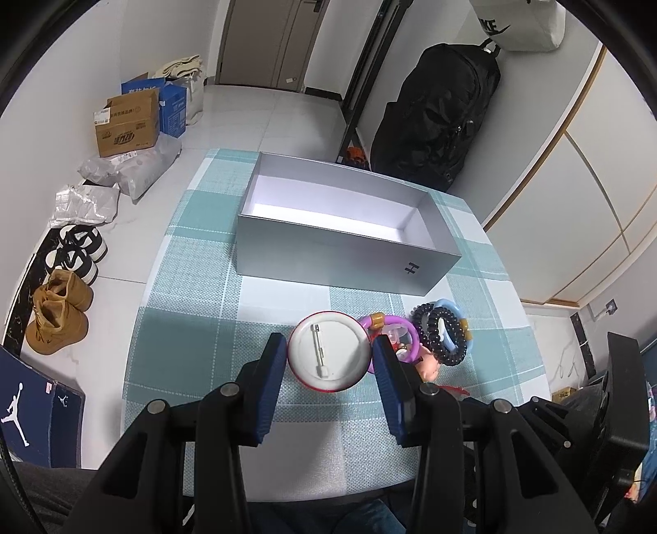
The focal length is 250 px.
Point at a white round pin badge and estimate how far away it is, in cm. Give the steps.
Location: (329, 353)
Endpoints: (329, 311), (329, 392)
Apparent size = 392 − 311 = 81 px
True size ≈ 4.1 cm
Depth = focal length × true size / apparent size = 250 × 4.1 / 81 = 12.7 cm
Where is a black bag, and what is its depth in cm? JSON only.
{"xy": [427, 130], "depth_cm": 43.9}
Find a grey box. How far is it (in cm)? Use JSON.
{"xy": [368, 225], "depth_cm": 27.9}
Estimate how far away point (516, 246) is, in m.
0.529
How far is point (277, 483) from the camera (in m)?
0.117
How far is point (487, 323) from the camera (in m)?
0.245
